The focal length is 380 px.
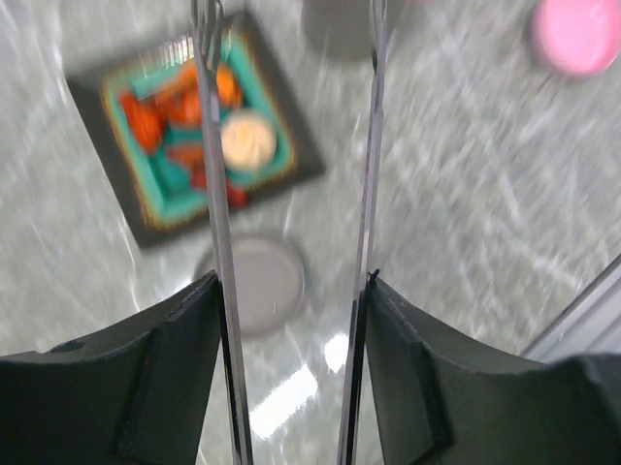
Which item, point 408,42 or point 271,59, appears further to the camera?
point 408,42

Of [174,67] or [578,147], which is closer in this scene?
[174,67]

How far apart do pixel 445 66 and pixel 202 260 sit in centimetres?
35.1

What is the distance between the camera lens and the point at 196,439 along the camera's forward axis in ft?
0.380

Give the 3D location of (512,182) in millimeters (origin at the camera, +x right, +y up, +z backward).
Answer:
(231, 59, -428)

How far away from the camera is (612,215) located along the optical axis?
43.1 cm

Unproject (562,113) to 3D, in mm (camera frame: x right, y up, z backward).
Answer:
(294, 141, -436)

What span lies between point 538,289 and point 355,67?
323 mm

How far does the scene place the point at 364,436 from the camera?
1.323 feet

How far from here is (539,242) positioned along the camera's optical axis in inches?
16.73

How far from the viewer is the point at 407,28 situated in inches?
17.10

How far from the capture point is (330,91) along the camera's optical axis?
42.5cm

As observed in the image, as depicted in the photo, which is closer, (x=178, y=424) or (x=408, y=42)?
(x=178, y=424)

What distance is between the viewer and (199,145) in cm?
39.6

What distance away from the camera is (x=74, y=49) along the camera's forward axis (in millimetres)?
415

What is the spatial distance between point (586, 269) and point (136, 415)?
495 mm

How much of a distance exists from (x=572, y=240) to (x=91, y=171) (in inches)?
21.27

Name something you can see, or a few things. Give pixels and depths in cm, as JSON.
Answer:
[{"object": "plate", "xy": [301, 165], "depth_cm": 39.9}]
